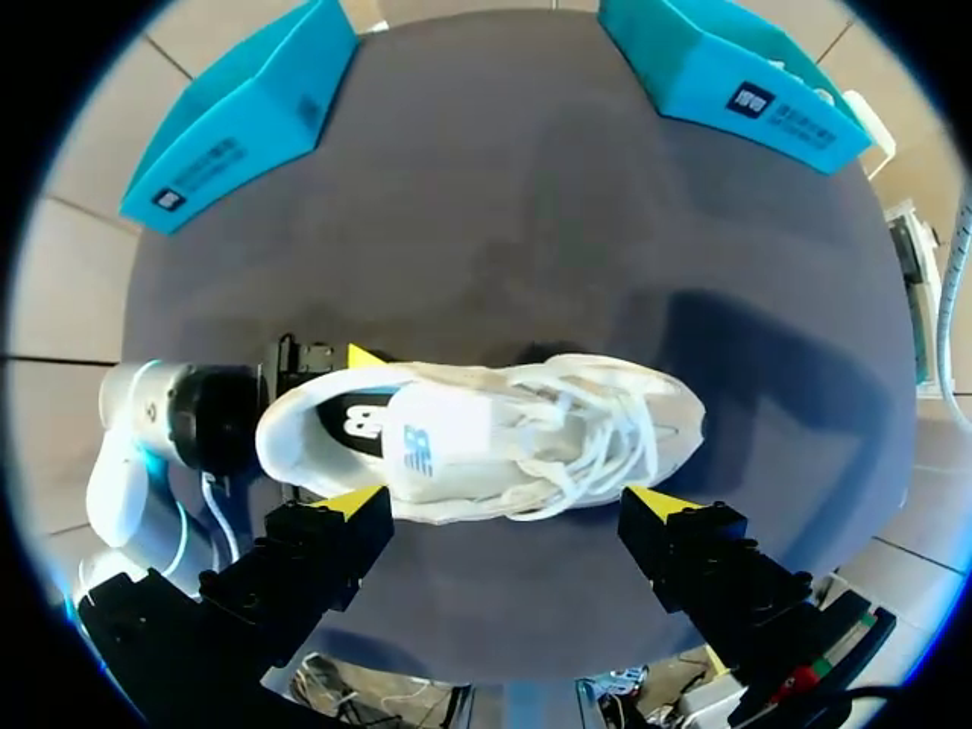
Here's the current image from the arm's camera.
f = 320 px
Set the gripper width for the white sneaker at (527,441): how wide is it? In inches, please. 3in
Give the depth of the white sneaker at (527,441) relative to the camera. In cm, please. 16cm
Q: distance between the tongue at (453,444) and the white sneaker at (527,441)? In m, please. 0.04m
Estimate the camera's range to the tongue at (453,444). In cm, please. 15cm
